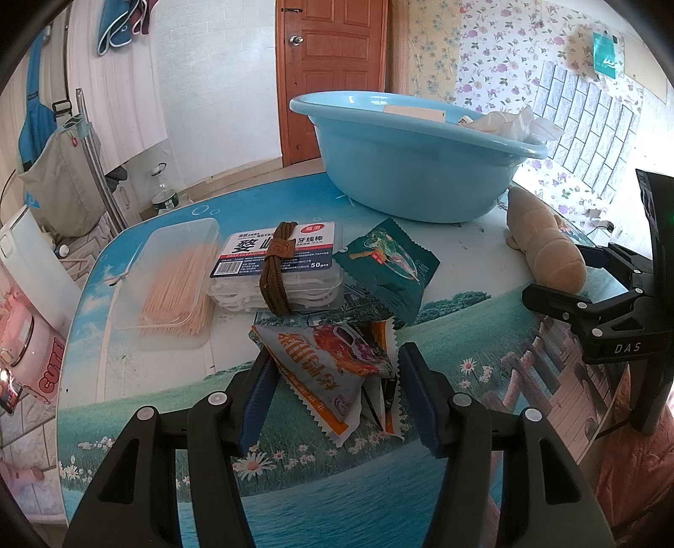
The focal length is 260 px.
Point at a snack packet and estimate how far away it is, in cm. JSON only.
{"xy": [394, 267], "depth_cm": 13.7}
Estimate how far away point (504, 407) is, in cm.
10.1
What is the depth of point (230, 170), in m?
1.405
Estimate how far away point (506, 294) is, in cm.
15.6
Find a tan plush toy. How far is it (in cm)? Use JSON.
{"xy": [555, 261], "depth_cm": 13.2}
